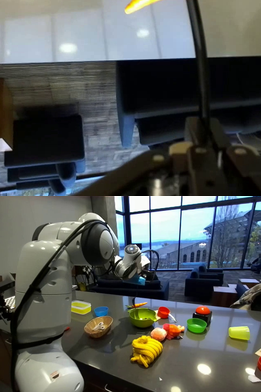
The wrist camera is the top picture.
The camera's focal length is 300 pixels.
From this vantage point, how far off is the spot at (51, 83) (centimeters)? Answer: 280.2
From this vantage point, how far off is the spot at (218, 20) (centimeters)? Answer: 56.9
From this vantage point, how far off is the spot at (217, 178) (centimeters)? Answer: 9.9
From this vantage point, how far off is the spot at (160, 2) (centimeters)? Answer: 50.4
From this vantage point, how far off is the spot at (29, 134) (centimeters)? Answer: 292.9
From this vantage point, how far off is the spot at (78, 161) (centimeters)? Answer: 292.8
